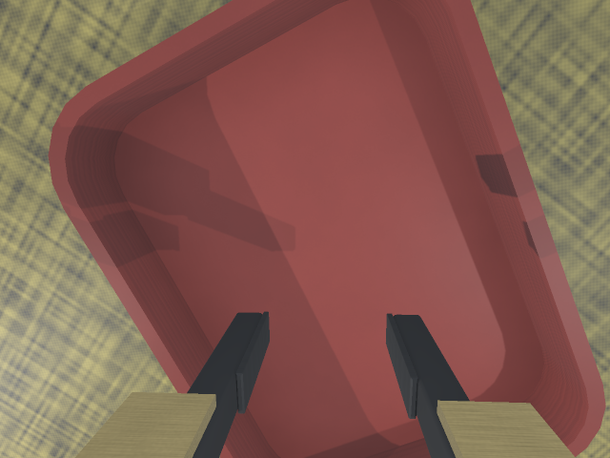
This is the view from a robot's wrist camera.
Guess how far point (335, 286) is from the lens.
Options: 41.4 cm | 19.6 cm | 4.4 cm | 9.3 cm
19.6 cm
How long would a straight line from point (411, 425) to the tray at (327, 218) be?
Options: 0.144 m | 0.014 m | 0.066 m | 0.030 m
0.144 m
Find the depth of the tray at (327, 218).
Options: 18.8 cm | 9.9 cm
18.8 cm
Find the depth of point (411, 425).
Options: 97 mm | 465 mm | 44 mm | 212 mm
212 mm
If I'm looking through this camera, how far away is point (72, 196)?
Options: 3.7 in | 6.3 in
6.3 in
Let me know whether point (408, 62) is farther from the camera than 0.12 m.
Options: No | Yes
Yes
